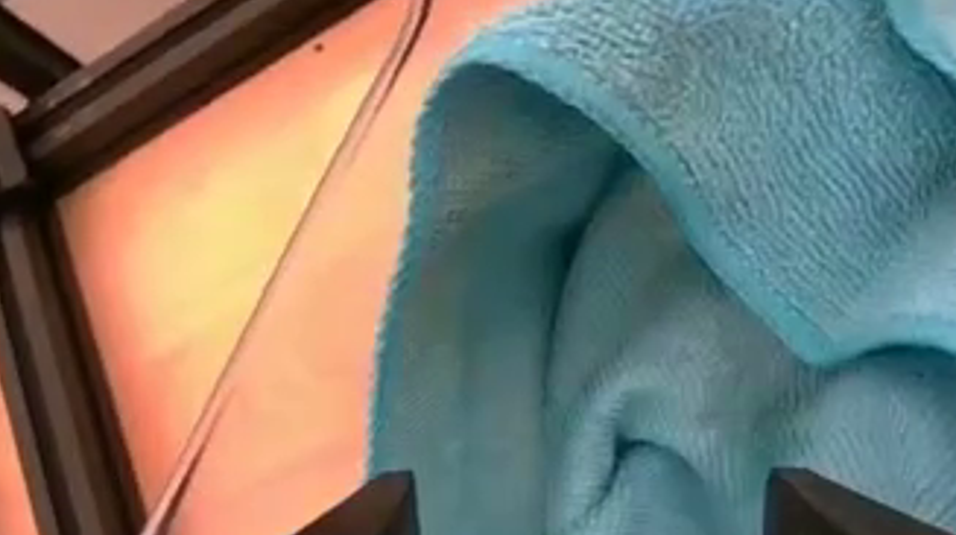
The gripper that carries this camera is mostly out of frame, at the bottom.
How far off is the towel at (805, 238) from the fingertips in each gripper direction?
Right 38 mm; up 23 mm; forward 50 mm

